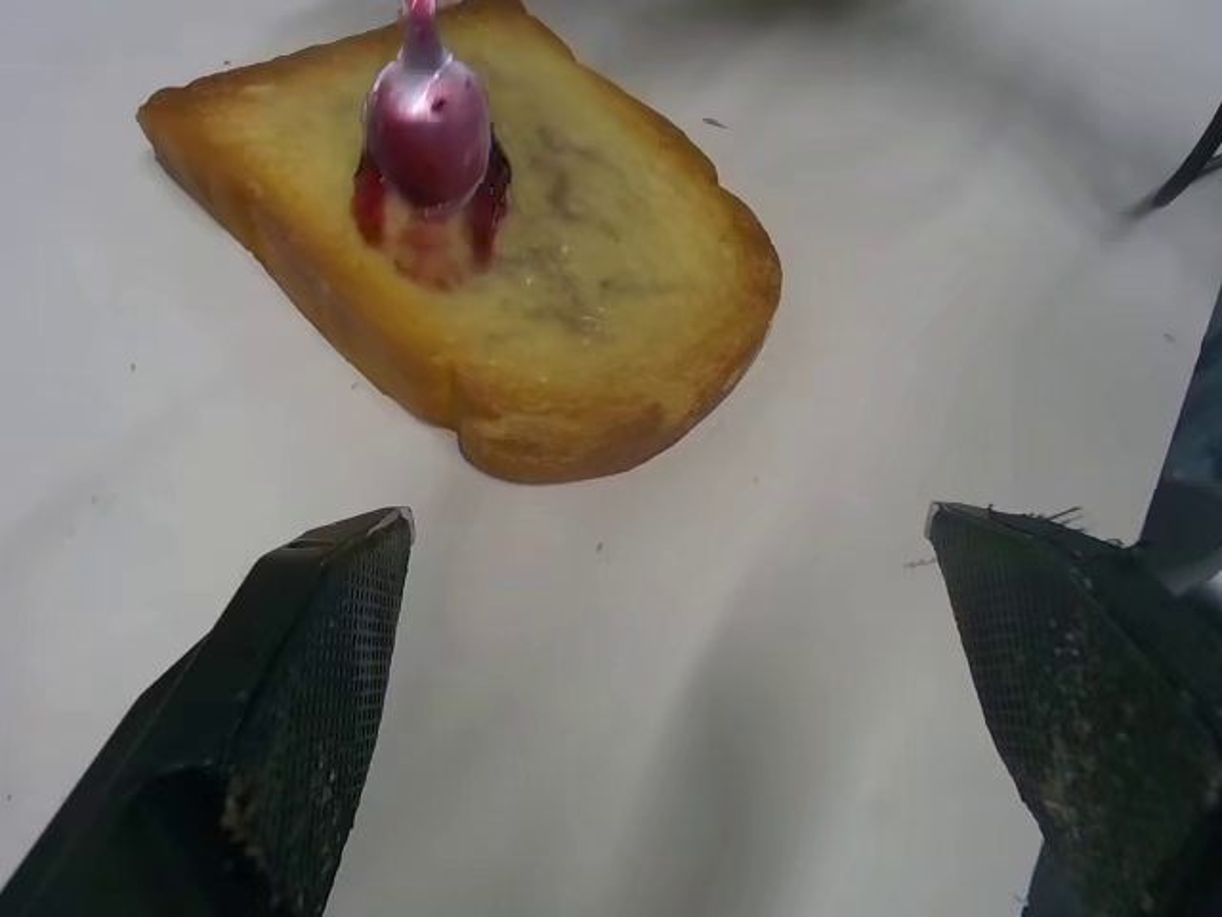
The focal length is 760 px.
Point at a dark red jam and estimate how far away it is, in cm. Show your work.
Position in the image: (417, 247)
Edge pixels: (358, 228), (507, 206)
Apparent size = sqrt((507 - 358)**2 + (228 - 206)**2) = 151 px
Actual size ~ 3.4 cm
Depth = focal length * actual size / apparent size = 760 * 3.4 / 151 = 17.1 cm
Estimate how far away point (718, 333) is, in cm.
17.1
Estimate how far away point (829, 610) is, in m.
0.158
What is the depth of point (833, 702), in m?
0.148
